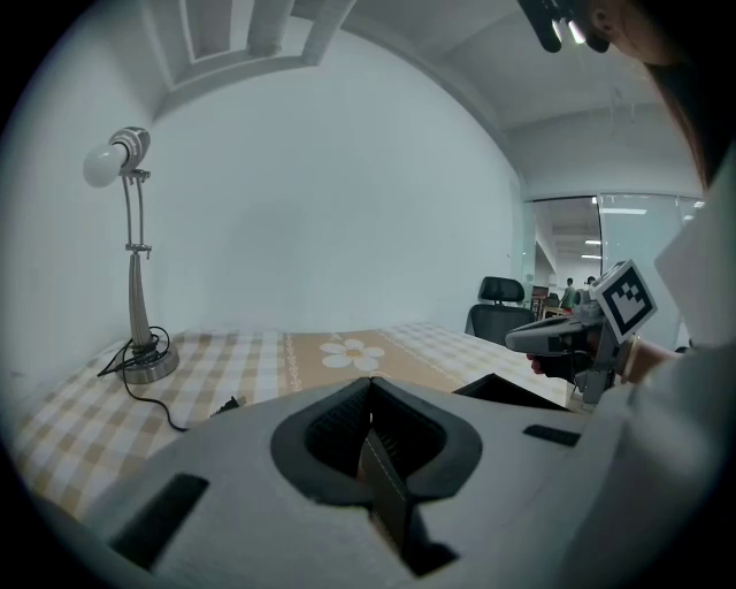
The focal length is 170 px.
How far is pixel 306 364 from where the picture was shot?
36.9 cm

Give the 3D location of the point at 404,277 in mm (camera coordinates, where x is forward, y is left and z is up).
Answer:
(727, -153, 67)

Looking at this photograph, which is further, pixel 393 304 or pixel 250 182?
pixel 393 304

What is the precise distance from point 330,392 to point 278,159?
64.3 cm

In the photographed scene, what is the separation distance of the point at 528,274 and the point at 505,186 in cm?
105.5

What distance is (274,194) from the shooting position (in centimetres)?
44.4

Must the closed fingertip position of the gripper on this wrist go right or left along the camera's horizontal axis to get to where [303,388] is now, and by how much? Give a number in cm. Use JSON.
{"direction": "left", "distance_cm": 12.8}

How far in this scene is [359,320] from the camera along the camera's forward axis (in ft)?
2.12

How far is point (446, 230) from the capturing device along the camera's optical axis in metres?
0.83

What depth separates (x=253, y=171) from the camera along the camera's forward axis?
0.40 metres

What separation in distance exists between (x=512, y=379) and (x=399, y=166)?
0.85 meters

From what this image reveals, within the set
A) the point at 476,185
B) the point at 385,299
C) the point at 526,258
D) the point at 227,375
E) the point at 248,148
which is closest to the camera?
the point at 227,375

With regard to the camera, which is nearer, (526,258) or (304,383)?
(304,383)

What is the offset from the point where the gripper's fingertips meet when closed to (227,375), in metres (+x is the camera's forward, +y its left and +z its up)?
(0.158, 0.288, -0.110)

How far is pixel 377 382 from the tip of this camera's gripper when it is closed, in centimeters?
1.6

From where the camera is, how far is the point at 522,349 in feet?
0.57

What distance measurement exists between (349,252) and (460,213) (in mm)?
749

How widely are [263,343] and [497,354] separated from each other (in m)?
0.71

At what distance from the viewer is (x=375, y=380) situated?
3.82 inches

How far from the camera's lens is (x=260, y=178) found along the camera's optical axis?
415 mm

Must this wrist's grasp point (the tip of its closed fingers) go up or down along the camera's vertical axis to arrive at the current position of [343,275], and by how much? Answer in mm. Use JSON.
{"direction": "up", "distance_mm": 115}

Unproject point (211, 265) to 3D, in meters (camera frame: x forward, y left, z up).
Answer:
(0.386, 0.444, 0.080)

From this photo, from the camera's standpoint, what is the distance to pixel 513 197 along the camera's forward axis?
138.0 centimetres

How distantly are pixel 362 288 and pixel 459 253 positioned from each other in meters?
0.65

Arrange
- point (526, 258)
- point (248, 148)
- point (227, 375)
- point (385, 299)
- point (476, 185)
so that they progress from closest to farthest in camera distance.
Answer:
1. point (227, 375)
2. point (248, 148)
3. point (385, 299)
4. point (476, 185)
5. point (526, 258)

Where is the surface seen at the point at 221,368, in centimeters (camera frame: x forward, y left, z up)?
(28.2, 30.9, -15.9)
